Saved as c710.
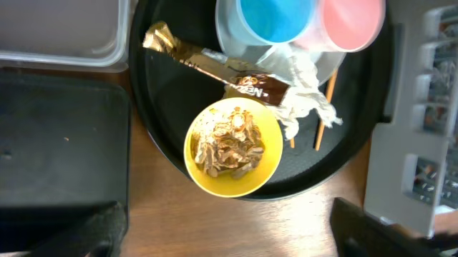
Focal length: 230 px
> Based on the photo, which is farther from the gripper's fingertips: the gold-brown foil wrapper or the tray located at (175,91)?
The tray.
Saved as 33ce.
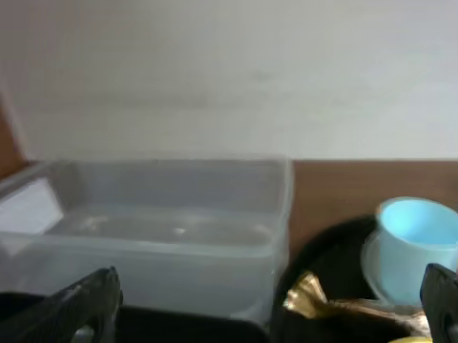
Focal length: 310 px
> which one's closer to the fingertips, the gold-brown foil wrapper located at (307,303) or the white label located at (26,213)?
The gold-brown foil wrapper.
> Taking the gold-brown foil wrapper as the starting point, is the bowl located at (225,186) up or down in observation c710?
Down.
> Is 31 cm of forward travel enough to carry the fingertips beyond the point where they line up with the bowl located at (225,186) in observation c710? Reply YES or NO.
YES.
